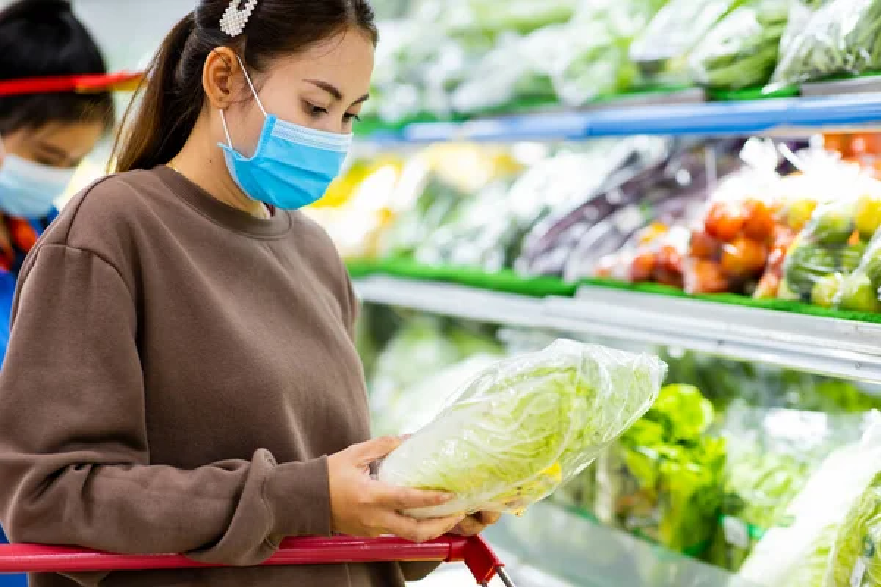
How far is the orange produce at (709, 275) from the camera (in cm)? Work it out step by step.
Edge pixels: (683, 283), (730, 283)
Actual size ~ 11.8 cm
Size in the image = 730 - 683 = 47 px
Focal length ~ 1050 px
Distance from the camera = focal length * actual size / size in the image = 1050 * 11.8 / 47 = 263.6 cm
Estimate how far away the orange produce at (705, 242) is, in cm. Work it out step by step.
Edge pixels: (688, 244), (721, 244)
Actual size ~ 8.6 cm
Size in the image = 721 - 688 = 33 px
Distance from the camera = focal length * actual size / size in the image = 1050 * 8.6 / 33 = 273.6 cm
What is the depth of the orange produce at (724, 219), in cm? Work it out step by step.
Edge pixels: (703, 219), (745, 219)
Actual size ~ 10.8 cm
Size in the image = 745 - 703 = 42 px
Distance from the camera = focal length * actual size / size in the image = 1050 * 10.8 / 42 = 270.0 cm
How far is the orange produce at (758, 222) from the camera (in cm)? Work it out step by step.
Edge pixels: (758, 199), (758, 240)
Actual size ~ 10.5 cm
Size in the image = 240 - 199 = 41 px
Distance from the camera = focal length * actual size / size in the image = 1050 * 10.5 / 41 = 268.9 cm
